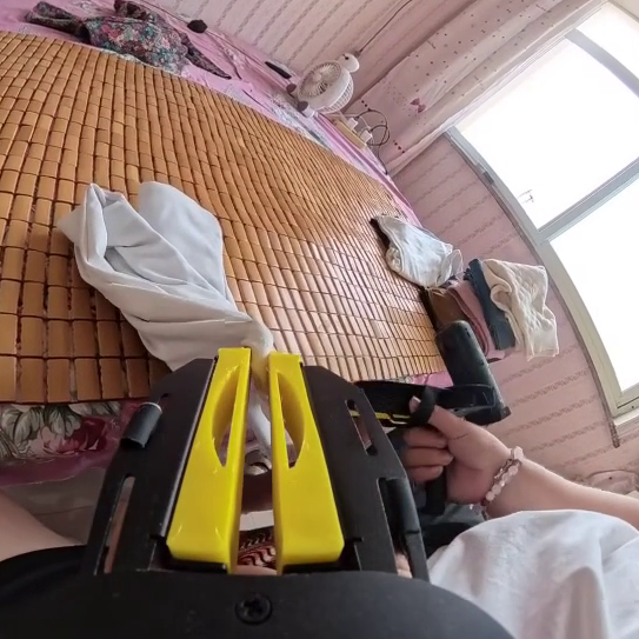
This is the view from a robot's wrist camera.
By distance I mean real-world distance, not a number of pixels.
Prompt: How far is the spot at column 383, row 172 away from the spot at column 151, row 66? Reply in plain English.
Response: Just about 1026 mm.

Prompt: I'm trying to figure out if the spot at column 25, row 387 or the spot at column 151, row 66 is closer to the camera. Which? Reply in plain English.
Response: The nearer one is the spot at column 25, row 387.

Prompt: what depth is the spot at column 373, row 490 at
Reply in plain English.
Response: Maybe 71 mm.

